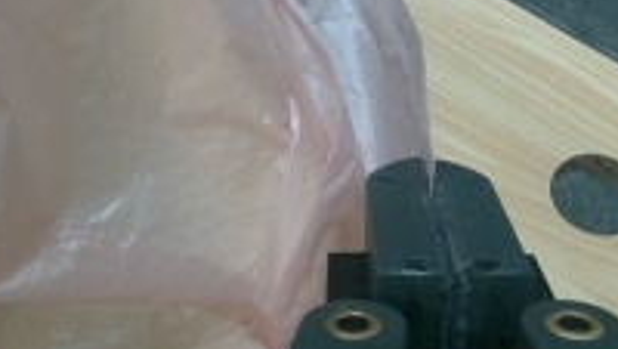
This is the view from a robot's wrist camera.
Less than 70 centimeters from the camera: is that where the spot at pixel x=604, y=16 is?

No.

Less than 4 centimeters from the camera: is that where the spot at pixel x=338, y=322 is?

No.

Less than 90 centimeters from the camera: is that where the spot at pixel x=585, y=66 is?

Yes.

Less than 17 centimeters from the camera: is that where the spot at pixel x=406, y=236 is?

Yes.

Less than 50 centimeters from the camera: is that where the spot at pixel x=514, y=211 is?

Yes.

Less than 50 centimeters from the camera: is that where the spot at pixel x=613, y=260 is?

Yes.

